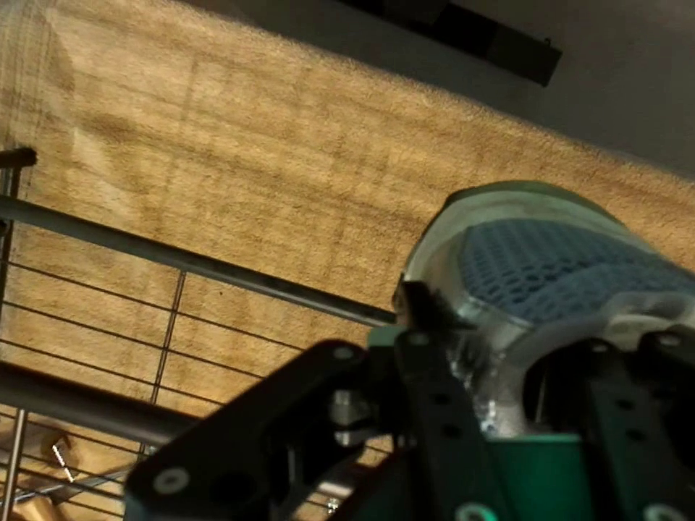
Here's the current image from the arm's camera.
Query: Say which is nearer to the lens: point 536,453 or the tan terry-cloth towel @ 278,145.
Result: That would be point 536,453.
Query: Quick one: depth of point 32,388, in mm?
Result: Its depth is about 187 millimeters.
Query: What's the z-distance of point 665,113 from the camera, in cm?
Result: About 109.0 centimeters.
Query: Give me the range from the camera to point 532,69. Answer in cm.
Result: Point 532,69 sits about 109.7 centimeters away.
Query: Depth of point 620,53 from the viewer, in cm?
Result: Close to 107.7 centimeters.
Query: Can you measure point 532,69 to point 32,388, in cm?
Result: About 112.3 centimeters.
